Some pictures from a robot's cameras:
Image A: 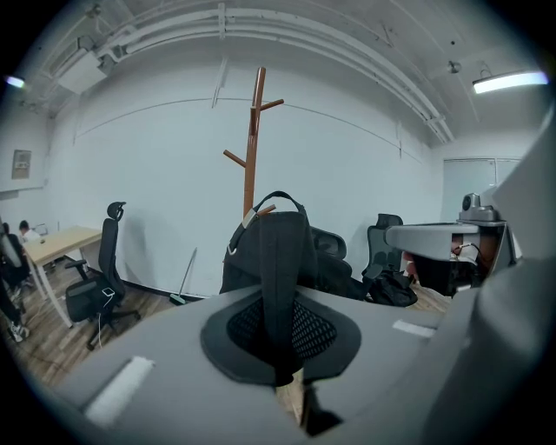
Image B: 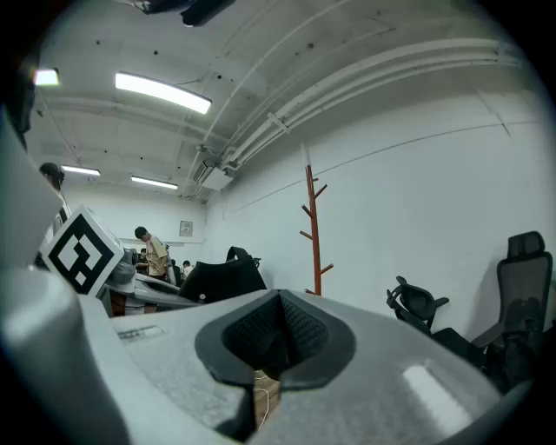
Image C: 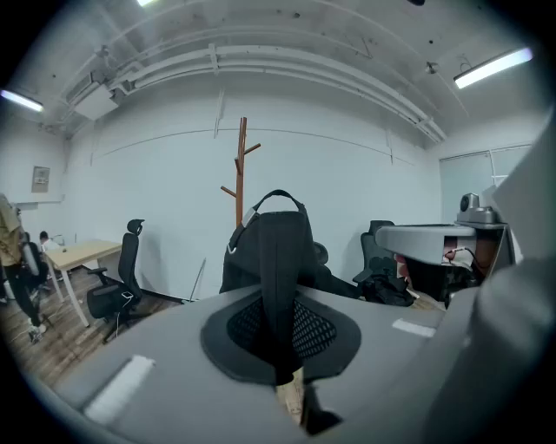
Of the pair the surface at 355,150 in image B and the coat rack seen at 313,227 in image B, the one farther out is the surface at 355,150 in image B.
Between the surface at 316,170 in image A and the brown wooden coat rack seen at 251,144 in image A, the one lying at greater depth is the surface at 316,170 in image A.
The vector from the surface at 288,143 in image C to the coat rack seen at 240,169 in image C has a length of 108.5 centimeters.
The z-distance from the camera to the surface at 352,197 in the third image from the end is 137.5 centimeters.
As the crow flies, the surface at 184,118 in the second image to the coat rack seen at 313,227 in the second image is 295.5 centimeters.
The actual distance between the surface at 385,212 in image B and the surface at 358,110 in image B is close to 137.0 centimeters.
